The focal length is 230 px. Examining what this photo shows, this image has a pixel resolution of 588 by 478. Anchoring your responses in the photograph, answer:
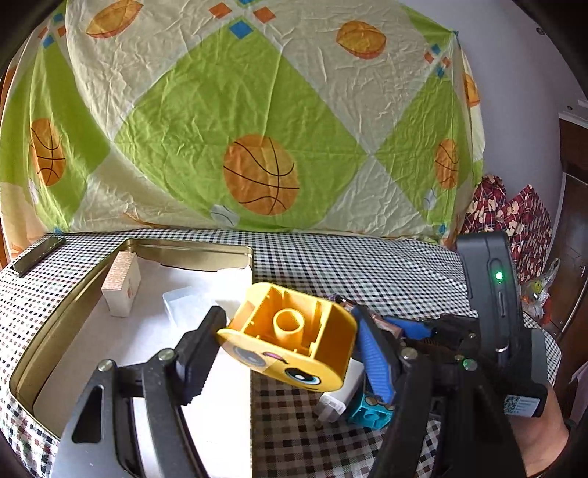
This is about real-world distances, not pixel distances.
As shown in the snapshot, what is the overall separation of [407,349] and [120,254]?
30.7cm

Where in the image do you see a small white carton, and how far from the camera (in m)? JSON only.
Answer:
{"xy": [121, 286], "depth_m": 0.187}

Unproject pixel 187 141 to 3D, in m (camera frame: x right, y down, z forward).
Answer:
(-0.182, -0.201, 0.345)

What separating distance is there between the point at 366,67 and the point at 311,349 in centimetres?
55.4

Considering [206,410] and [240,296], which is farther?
[240,296]

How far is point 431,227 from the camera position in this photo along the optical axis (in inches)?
23.27

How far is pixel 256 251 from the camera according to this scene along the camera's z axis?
1.346ft

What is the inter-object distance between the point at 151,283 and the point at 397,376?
29.7 centimetres

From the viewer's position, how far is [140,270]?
0.274 m

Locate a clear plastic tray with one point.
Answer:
(183,305)

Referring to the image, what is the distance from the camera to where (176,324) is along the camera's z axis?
0.199 meters

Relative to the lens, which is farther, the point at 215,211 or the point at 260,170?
the point at 215,211

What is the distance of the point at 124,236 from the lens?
1.258 ft

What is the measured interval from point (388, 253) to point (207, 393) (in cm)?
46.5

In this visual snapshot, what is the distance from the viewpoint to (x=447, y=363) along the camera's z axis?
6.6cm

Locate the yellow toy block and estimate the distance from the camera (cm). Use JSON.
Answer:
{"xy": [290, 342], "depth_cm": 8.7}

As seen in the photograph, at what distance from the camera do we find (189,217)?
437mm

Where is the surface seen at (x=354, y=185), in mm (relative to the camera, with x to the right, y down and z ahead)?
(150, -148, 477)

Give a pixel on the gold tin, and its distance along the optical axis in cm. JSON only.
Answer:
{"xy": [191, 250], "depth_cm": 30.3}

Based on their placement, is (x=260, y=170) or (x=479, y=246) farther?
(x=260, y=170)

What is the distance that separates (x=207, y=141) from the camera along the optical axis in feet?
1.168
